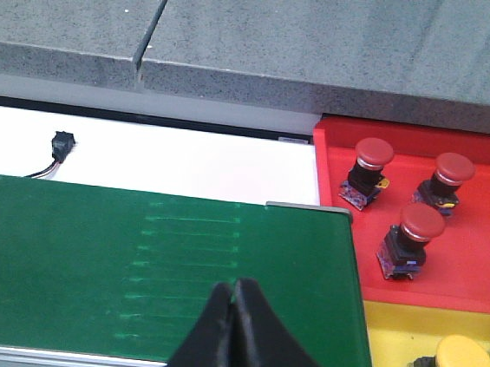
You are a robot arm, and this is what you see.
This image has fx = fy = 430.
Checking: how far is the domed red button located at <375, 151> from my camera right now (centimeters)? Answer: 42.9 cm.
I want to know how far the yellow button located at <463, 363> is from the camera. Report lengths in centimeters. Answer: Estimated at 29.0 cm.
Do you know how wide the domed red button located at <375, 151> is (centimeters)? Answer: About 3.6 cm, judging by the image.
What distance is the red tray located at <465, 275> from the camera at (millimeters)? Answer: Its depth is about 429 mm.
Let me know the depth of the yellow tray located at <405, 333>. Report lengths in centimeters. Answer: Its depth is about 38.2 cm.
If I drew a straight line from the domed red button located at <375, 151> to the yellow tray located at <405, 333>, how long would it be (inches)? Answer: About 6.8 in, straight-line.
